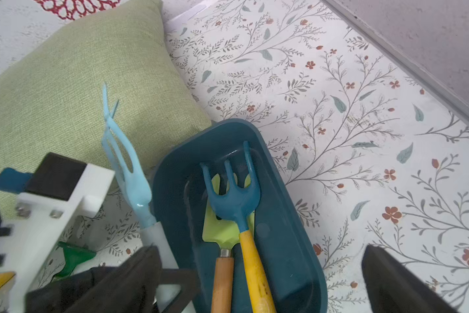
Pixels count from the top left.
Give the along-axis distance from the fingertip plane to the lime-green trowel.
Approximately 14.8 centimetres
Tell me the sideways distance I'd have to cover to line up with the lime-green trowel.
5.5 centimetres left
